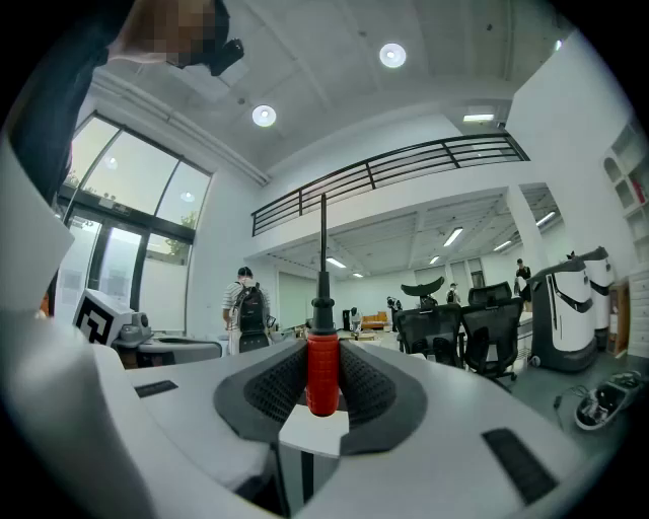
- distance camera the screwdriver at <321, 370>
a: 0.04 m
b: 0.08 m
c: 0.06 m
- b: 0.08 m
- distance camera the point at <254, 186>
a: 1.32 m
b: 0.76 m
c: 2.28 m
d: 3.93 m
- d: 3.93 m
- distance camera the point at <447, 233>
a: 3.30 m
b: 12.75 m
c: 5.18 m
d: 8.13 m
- a: 3.30 m
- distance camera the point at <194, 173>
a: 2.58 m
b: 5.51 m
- a: 2.58 m
